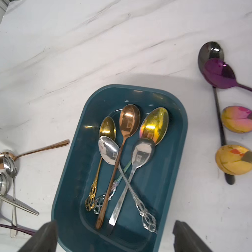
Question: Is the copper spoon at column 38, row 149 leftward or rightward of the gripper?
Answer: left

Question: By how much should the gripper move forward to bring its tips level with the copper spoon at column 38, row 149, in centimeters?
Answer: 26.7 cm

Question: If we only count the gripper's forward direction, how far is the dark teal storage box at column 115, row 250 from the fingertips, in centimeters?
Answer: 9.5 cm

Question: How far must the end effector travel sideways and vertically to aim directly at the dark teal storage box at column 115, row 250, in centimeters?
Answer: right by 0.1 cm / down by 17.5 cm

